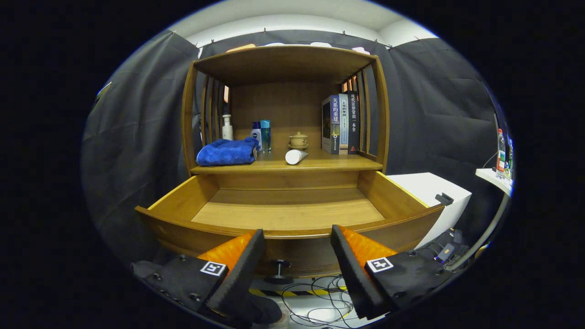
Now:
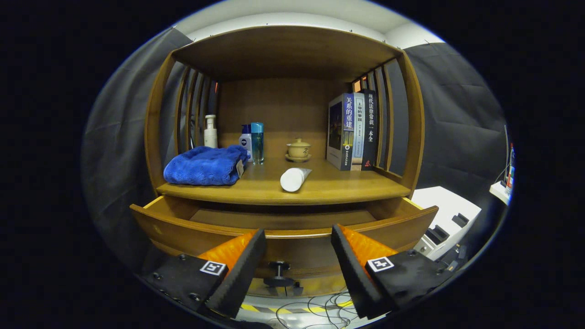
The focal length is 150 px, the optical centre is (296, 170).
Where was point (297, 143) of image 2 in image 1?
[297, 135]
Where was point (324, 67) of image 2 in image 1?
[316, 73]
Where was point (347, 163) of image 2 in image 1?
[336, 148]
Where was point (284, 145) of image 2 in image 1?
[287, 137]
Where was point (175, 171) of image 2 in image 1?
[207, 155]
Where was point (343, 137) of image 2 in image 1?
[332, 129]
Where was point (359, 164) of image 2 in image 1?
[345, 149]
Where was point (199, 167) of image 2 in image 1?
[227, 152]
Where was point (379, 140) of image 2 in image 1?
[360, 130]
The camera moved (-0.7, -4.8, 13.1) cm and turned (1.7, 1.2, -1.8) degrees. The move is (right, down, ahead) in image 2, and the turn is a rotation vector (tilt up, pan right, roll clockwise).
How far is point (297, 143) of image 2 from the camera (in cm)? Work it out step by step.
In image 1: (297, 135)
Lens distortion: too large to triangulate
Estimated depth ~ 49.4 cm
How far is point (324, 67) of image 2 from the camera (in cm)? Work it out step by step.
In image 1: (316, 73)
Lens distortion: too large to triangulate
Estimated depth ~ 38.2 cm
